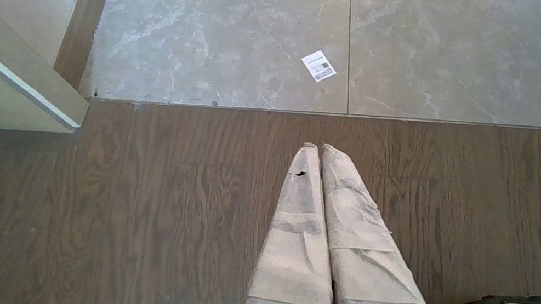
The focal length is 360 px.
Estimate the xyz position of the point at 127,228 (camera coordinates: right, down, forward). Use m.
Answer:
(-0.274, 0.149, 0.689)

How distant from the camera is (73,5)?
31.91 inches

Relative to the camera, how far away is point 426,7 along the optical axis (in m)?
0.866

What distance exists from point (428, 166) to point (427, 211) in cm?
9.3

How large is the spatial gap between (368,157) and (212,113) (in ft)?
1.120

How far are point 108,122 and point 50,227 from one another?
0.239 metres

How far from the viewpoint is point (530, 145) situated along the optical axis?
712 mm

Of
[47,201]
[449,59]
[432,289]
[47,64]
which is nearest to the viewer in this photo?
[432,289]

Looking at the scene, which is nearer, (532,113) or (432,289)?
(432,289)

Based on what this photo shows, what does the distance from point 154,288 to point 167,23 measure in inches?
24.07

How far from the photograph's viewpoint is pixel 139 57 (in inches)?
33.52

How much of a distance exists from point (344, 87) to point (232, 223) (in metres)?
0.381

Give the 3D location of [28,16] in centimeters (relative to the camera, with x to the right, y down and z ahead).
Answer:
(-44.5, -25.0, 69.1)

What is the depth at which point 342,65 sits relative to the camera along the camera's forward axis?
814 millimetres

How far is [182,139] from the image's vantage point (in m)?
0.760

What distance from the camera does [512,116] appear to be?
29.09 inches

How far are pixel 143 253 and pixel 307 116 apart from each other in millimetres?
427

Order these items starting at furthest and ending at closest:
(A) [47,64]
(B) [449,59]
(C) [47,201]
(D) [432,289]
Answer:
(B) [449,59] → (C) [47,201] → (A) [47,64] → (D) [432,289]

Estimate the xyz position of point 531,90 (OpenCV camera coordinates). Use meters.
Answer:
(0.569, -0.134, 0.760)

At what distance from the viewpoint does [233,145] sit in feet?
2.458

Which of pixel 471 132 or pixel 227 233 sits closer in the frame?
pixel 227 233

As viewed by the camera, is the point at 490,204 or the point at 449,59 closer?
the point at 490,204

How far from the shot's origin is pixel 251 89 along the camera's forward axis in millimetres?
802
